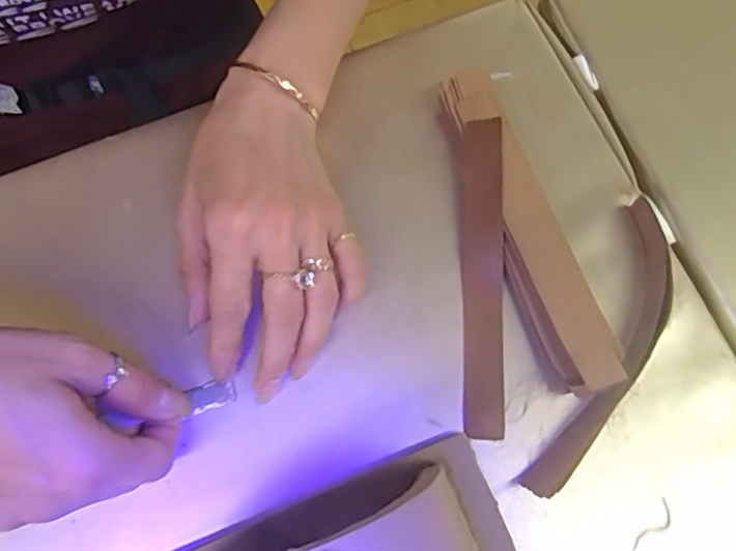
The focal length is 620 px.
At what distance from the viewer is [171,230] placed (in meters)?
0.328

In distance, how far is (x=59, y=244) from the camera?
32.3 cm

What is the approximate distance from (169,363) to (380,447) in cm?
11.3

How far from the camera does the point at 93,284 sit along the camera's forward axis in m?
0.317

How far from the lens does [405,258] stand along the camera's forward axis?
0.325m

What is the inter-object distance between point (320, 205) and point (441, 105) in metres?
0.101

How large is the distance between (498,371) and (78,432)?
18.9 centimetres

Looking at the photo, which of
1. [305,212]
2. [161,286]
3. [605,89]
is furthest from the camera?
[605,89]

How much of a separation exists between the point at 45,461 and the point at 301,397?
116mm

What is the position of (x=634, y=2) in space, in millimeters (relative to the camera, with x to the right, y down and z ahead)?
(160, -163, 371)

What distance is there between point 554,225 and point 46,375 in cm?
23.8

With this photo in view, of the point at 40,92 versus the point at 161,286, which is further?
the point at 40,92

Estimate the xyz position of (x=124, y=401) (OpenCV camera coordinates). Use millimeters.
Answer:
(-103, 53, 263)

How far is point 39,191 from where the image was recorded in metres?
0.335

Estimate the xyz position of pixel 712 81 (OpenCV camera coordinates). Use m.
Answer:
(0.198, -0.112, 0.357)

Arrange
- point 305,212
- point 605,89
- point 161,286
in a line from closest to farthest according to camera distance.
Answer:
point 305,212, point 161,286, point 605,89

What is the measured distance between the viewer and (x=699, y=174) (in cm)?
34.7

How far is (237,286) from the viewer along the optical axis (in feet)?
0.903

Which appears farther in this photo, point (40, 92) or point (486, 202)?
point (40, 92)

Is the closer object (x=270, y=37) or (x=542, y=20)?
(x=270, y=37)

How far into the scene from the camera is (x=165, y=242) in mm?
326

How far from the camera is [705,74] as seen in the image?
0.359m

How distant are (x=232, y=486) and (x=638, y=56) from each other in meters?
0.326
